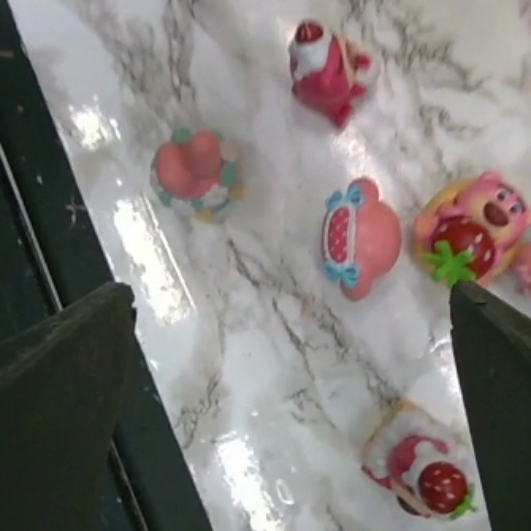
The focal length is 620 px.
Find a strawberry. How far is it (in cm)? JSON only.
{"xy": [443, 485], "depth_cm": 26.4}
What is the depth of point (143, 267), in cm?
34.1
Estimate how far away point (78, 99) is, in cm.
35.0
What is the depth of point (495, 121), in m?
0.348
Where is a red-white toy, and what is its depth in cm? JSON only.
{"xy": [333, 70], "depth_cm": 29.7}
